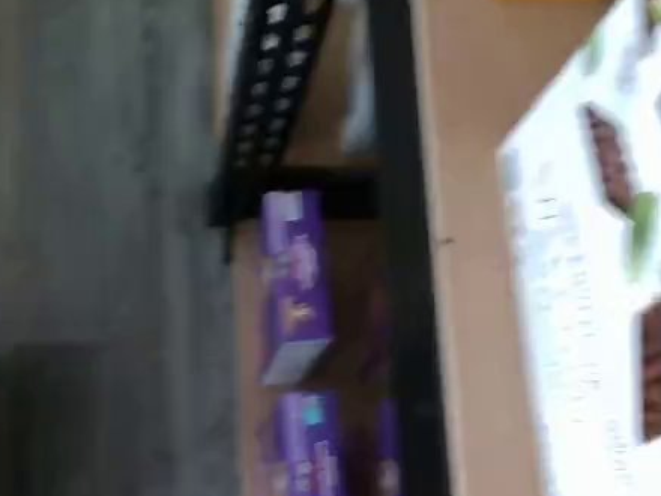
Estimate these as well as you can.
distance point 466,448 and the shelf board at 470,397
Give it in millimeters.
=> 18 millimeters
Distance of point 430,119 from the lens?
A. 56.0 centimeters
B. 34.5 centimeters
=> B. 34.5 centimeters
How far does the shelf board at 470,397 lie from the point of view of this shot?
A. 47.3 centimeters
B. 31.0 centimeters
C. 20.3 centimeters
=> B. 31.0 centimeters
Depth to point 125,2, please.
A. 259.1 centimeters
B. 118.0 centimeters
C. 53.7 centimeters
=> B. 118.0 centimeters
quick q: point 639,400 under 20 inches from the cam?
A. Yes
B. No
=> A. Yes
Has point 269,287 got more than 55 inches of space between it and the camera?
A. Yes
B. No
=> B. No
